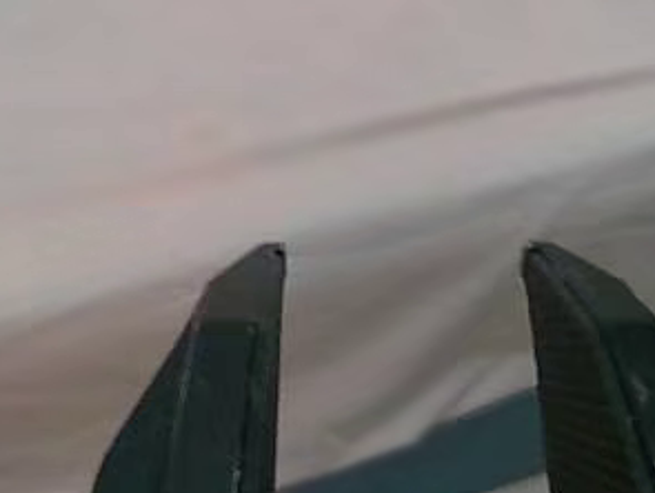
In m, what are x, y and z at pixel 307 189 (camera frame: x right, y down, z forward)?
(-0.014, -0.039, 0.607)

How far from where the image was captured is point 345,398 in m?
0.679

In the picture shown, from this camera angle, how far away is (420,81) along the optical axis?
2.217 feet

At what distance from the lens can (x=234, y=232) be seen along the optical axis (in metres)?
0.584

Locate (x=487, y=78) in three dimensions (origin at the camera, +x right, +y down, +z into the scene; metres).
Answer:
(0.120, -0.127, 0.674)

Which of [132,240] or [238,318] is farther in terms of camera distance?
[132,240]

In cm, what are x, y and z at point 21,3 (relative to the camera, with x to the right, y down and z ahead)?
(-27.1, -21.5, 77.6)

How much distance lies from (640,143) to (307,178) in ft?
0.771

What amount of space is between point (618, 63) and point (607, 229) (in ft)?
0.432

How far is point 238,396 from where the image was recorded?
8.0cm

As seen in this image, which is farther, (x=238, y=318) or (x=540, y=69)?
(x=540, y=69)

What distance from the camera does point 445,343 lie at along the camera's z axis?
0.676 meters

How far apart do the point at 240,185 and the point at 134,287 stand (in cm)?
10.0

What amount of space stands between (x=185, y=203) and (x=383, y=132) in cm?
14.9

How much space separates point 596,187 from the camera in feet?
2.059

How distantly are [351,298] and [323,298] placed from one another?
0.021 meters

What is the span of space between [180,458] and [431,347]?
23.92 inches

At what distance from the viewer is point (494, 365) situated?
715mm

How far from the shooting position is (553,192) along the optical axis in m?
0.621

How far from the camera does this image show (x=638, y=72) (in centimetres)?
67.0
